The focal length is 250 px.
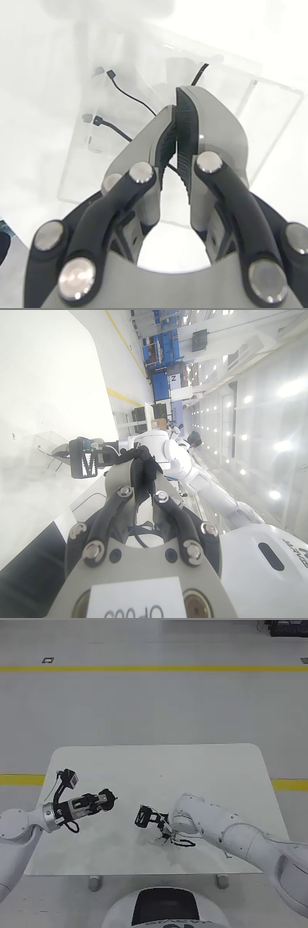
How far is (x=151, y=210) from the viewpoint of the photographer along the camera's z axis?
9.4 centimetres

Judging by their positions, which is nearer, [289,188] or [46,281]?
[46,281]

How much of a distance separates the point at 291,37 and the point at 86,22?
0.379ft

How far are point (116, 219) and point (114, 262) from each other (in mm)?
12

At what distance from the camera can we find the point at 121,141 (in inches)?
6.74

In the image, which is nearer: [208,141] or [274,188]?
[208,141]

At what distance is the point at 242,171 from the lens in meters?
0.091

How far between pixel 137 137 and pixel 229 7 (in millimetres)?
86

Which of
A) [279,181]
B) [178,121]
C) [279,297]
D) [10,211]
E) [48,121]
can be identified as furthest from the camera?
[10,211]

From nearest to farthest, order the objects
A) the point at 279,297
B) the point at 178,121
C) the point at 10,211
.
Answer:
the point at 279,297 < the point at 178,121 < the point at 10,211

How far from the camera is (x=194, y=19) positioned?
0.407 ft

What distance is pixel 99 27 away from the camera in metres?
0.129

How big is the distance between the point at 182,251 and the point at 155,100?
0.139m

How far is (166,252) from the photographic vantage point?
9.19 inches

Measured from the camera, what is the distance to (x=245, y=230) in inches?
2.77

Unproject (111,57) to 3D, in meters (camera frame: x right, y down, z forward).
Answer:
(-0.024, -0.056, 0.139)

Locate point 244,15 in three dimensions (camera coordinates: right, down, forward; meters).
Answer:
(0.049, -0.075, 0.121)

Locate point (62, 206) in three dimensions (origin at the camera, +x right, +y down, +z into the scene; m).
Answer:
(-0.067, 0.036, 0.207)

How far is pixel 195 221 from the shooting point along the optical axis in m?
0.097

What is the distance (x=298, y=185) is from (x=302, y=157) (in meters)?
0.025

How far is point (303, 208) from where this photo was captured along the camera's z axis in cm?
20.0

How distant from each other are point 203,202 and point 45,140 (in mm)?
126
